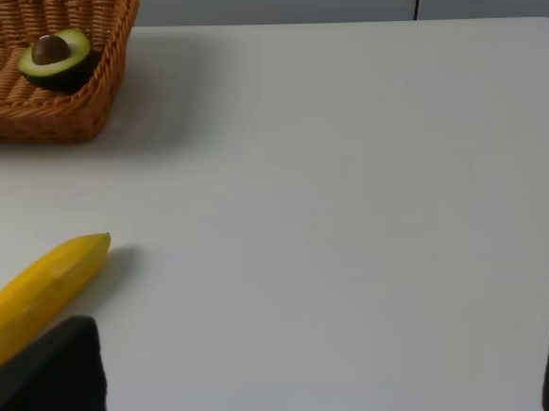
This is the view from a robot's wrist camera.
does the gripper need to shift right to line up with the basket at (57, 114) No.
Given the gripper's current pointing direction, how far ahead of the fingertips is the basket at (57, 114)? ~0.359 m.
